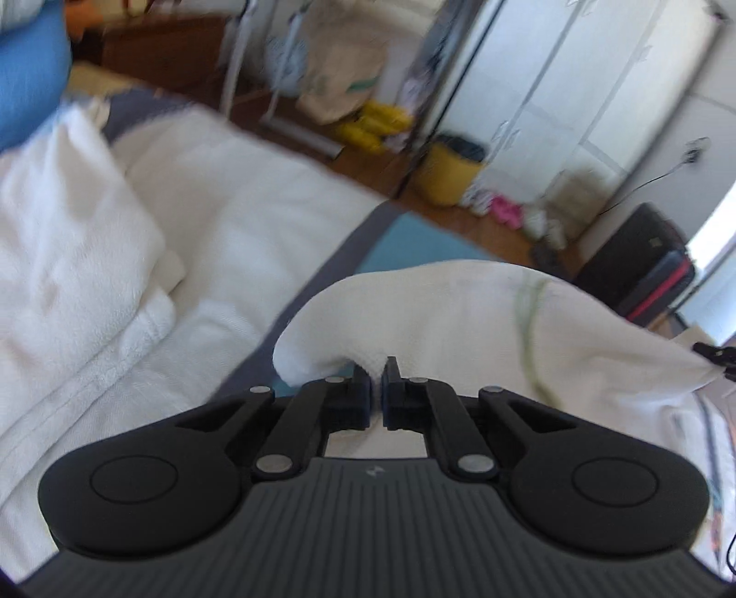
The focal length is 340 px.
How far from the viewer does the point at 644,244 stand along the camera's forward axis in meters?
0.885

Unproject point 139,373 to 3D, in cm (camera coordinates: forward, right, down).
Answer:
(18.4, -15.4, 5.7)

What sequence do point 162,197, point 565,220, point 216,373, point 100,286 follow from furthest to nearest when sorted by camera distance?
point 565,220 > point 162,197 > point 216,373 > point 100,286

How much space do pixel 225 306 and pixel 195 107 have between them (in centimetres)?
35.7

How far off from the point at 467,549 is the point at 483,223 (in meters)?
1.449

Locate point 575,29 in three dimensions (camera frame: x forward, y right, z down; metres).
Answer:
(0.934, 0.843, -1.068)

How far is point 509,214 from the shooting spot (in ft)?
4.830

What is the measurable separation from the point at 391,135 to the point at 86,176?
4.529 ft

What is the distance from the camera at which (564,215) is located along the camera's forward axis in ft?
5.081

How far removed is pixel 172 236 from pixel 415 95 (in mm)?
1410

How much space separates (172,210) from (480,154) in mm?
1171

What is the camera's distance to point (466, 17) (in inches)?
42.51

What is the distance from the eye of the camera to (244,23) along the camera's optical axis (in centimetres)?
72.3

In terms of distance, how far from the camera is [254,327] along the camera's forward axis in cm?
24.8

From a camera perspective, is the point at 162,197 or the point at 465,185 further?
the point at 465,185

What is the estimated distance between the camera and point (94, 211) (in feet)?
0.574

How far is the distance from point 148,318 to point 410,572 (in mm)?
227

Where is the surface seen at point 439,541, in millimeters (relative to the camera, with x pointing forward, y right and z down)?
(41, 10, 39)

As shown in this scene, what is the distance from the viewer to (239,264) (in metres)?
0.278

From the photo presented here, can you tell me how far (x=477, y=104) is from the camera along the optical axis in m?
1.286

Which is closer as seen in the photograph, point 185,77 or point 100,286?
point 100,286

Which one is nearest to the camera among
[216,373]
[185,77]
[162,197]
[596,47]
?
[216,373]

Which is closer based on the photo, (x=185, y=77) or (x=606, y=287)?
(x=185, y=77)
